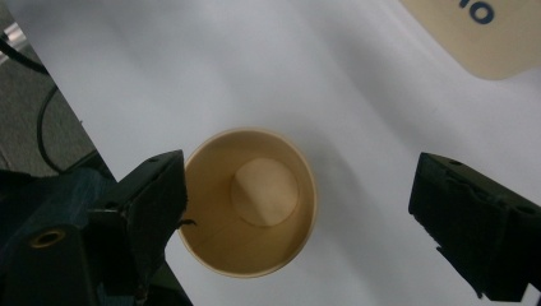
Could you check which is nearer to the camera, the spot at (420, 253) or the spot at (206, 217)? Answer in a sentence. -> Of the spot at (420, 253) and the spot at (206, 217), the one in front from the camera's view is the spot at (206, 217).
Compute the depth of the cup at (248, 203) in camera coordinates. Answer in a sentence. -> The cup at (248, 203) sits 21.7 centimeters from the camera.
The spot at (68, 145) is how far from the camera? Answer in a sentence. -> The depth of the spot at (68, 145) is 96.1 centimeters.
